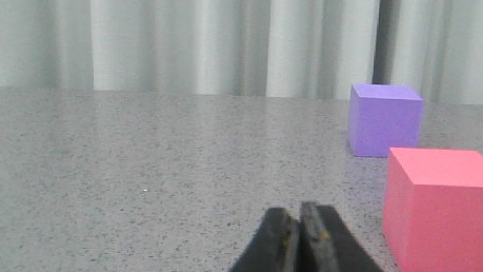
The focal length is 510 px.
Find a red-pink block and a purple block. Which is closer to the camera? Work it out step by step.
Red-pink block: pixel (447, 213), depth ≈ 29.7 cm
Purple block: pixel (384, 119), depth ≈ 49.5 cm
Depths: 29.7 < 49.5
Closer: red-pink block
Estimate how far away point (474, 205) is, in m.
0.295
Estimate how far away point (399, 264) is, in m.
0.317
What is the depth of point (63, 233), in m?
0.336
